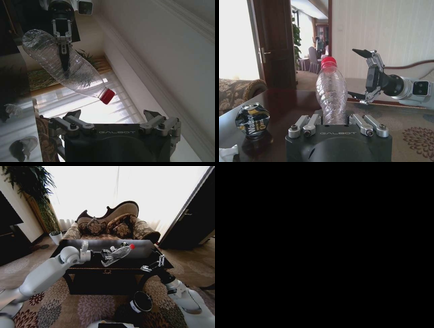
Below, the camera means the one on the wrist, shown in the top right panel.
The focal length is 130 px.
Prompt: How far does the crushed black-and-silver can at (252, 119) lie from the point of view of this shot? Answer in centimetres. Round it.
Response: 44 cm

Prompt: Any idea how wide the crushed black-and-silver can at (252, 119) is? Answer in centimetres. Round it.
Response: 12 cm

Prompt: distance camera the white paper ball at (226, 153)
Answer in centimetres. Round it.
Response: 34 cm

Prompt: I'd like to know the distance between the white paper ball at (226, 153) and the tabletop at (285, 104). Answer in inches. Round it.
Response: 13 in

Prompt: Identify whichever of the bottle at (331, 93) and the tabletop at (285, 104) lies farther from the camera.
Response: the tabletop

